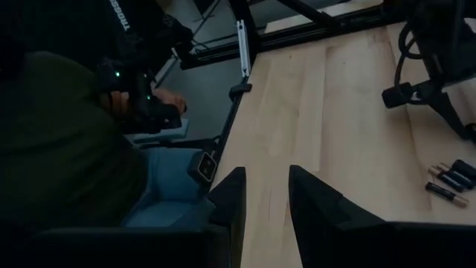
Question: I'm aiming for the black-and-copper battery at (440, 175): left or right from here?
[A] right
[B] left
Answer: [A]

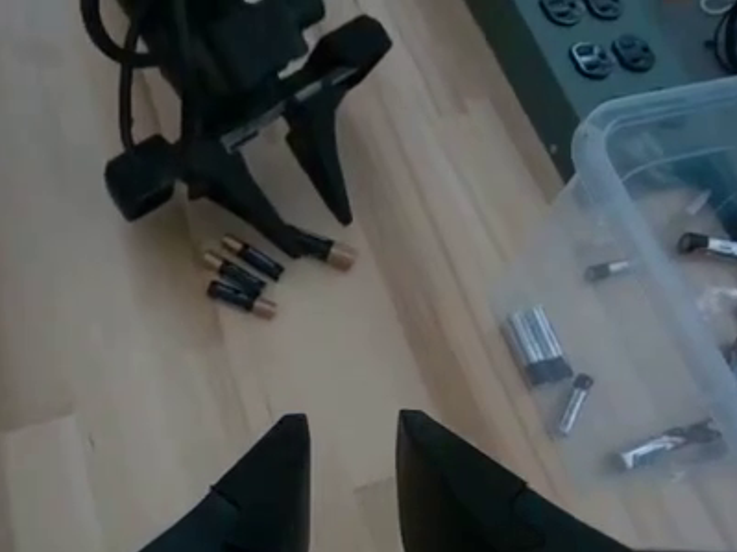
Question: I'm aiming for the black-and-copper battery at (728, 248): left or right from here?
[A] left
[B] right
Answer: [B]

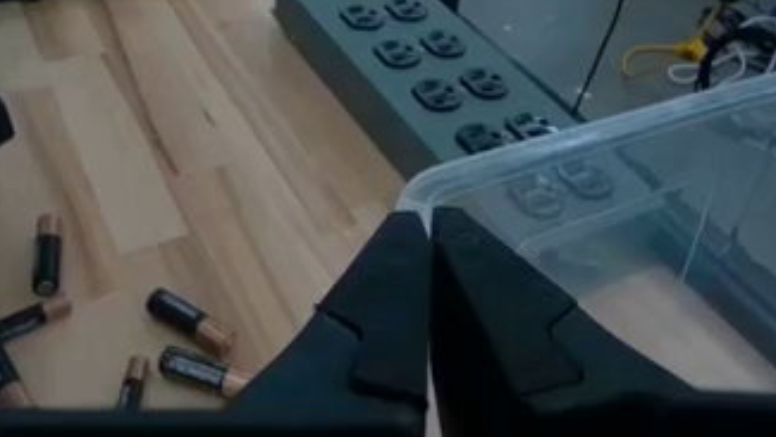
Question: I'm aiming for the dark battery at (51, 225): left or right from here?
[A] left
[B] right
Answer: [A]

